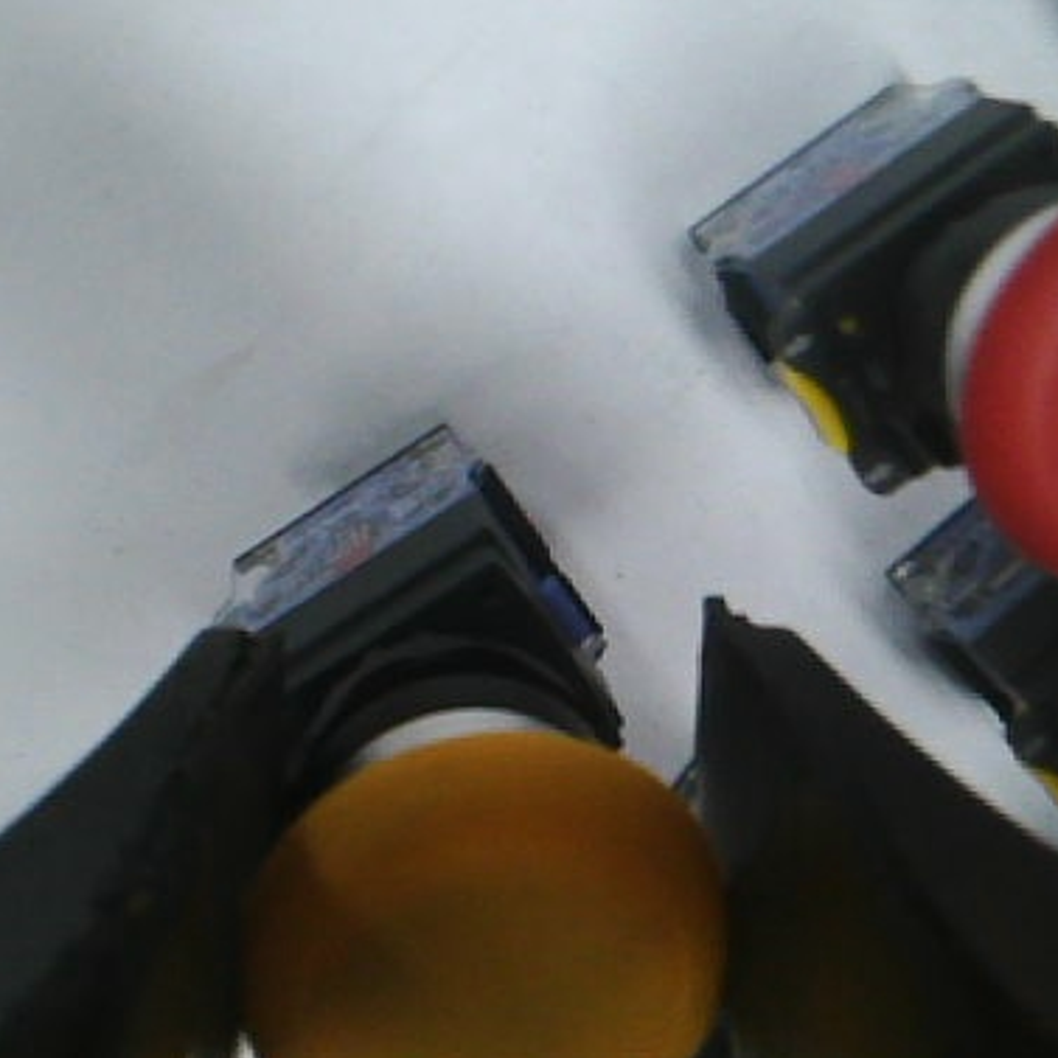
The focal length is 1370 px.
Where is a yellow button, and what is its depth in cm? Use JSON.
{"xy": [486, 930], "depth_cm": 10.4}
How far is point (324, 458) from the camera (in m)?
0.18
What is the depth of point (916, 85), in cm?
17.7
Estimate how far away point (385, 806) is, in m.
0.11
